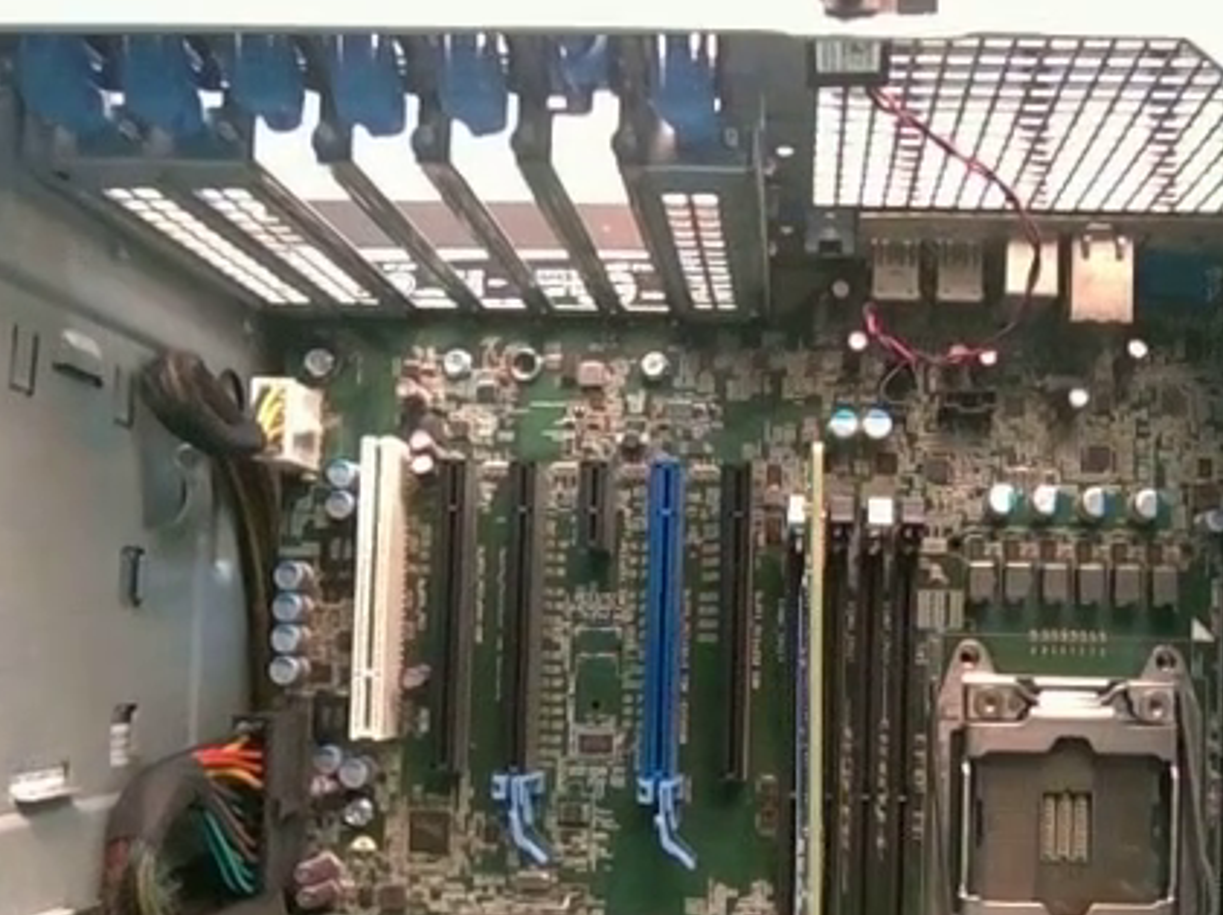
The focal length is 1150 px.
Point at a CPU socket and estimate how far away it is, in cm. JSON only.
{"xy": [1067, 861], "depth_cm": 32.6}
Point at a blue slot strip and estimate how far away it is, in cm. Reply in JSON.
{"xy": [660, 788], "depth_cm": 32.0}
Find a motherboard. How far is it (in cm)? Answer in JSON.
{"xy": [750, 672], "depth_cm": 33.3}
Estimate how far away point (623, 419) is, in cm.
33.9
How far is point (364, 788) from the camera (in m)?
0.335
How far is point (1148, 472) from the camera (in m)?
0.333
